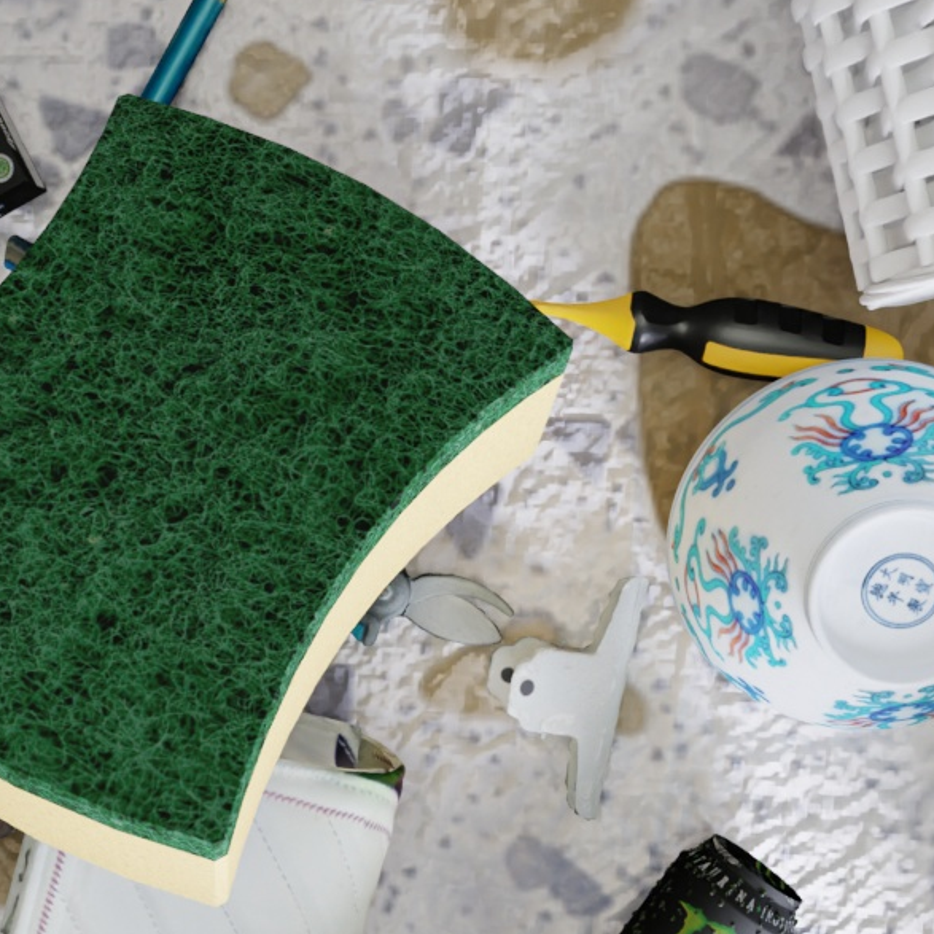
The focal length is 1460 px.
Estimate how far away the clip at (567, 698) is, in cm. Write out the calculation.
Opposite edges: (639, 577), (582, 819)
Actual size: about 9.9 cm
Size in the image = sqrt((639 - 582)^2 + (819 - 577)^2) = 249 px
Depth = focal length * actual size / size in the image = 1460 * 9.9 / 249 = 58.0 cm
